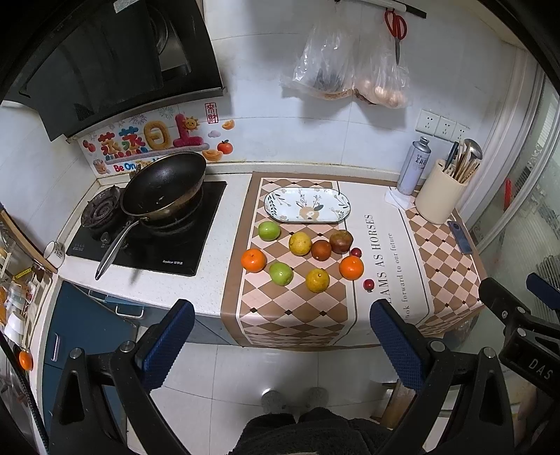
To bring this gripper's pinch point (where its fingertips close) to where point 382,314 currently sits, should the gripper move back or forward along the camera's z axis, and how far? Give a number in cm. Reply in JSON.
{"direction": "back", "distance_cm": 3.3}

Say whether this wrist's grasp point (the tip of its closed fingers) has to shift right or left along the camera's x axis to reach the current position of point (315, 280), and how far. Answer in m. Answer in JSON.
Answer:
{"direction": "right", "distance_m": 0.080}

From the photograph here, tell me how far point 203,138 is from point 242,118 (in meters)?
0.172

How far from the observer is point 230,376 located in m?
1.001

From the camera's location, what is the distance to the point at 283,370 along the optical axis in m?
1.028

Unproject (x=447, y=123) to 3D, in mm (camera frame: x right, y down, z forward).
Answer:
(627, -430, 536)

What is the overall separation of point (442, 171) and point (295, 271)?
1.914 feet

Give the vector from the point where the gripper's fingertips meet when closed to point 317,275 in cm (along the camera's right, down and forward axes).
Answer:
(8.4, 5.2, 35.5)

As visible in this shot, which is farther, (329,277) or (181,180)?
(181,180)

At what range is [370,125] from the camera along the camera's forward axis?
625 millimetres

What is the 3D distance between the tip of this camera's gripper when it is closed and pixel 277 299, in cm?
39.3

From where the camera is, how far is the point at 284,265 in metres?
0.519

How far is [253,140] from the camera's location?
717mm

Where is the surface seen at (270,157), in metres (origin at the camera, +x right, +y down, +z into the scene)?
(-0.042, -0.306, 0.772)

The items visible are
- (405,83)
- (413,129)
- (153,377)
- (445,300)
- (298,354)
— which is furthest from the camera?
(298,354)

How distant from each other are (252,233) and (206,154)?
40.2cm

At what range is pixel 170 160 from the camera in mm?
671

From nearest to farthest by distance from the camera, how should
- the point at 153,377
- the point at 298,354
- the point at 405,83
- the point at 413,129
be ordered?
the point at 153,377 → the point at 405,83 → the point at 413,129 → the point at 298,354

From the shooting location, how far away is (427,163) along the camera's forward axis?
27.53 inches

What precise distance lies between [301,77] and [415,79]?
409mm

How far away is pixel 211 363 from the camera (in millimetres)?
1045

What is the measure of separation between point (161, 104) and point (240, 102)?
0.263 metres

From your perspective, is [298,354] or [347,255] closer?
[347,255]

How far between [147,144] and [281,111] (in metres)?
0.563

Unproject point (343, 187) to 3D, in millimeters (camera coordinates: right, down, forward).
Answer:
(233, -189, 764)

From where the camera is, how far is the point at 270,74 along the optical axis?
0.512 m

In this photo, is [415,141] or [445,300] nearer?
[445,300]
